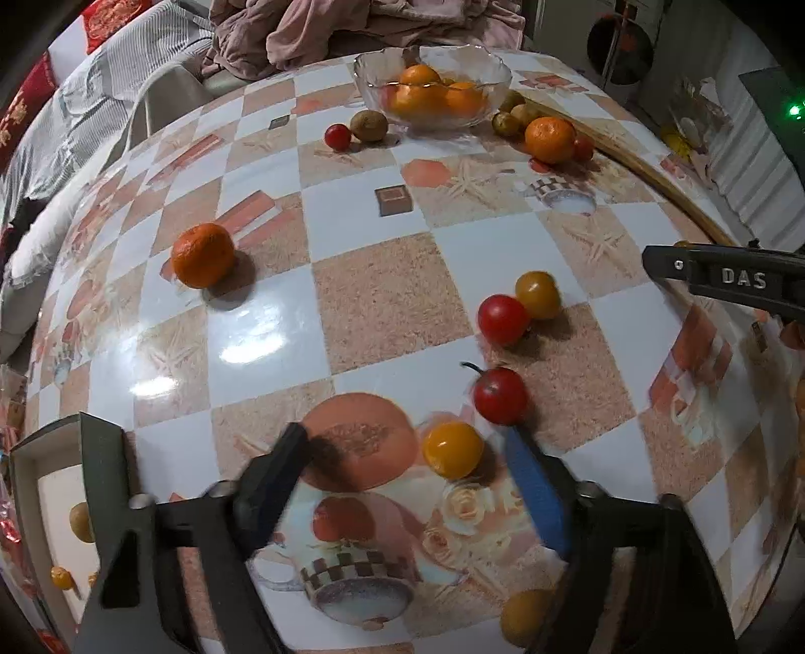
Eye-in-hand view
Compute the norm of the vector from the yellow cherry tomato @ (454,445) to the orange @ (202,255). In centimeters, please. 15.1 centimeters.
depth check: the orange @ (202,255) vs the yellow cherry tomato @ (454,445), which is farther The orange.
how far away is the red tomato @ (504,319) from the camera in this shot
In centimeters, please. 12.0 centimeters.
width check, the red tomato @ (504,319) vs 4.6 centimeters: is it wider No.
